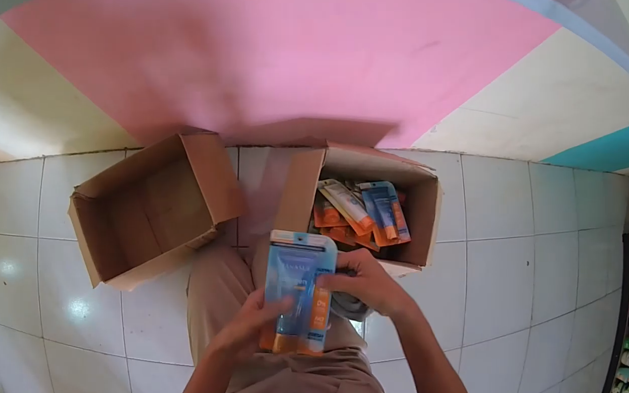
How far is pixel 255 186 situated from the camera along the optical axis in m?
0.732

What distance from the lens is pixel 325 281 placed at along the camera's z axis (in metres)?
0.351

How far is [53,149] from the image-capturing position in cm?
61.8

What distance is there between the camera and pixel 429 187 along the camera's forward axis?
1.968 feet

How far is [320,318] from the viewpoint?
349mm

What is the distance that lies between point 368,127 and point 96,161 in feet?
2.264

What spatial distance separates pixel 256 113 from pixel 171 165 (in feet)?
0.953

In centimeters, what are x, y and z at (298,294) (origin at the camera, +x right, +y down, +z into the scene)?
(-1.7, 11.2, 34.5)

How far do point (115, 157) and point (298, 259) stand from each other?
0.622 m

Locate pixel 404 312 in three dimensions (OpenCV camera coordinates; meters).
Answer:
(0.104, 0.129, 0.322)

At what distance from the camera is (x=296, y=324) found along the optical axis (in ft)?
1.108

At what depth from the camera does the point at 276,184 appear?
0.745 metres

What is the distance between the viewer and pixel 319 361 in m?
0.447

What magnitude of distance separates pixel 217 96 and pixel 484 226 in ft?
2.512

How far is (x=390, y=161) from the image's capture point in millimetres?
580

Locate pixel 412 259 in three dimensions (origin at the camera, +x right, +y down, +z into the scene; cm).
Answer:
(19.5, 12.2, 58.1)

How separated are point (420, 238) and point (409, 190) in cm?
14.9

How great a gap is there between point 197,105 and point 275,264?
1.039 feet
